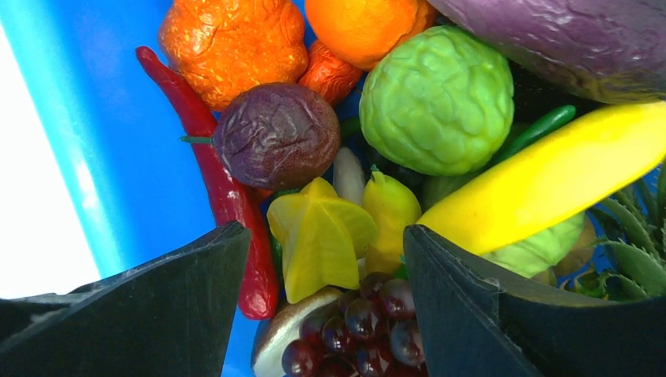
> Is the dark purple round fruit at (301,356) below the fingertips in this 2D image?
yes
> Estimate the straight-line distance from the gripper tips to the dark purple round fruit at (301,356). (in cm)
7.8 cm
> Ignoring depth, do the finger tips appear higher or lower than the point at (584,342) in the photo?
higher
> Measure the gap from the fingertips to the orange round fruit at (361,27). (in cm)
10.0 cm
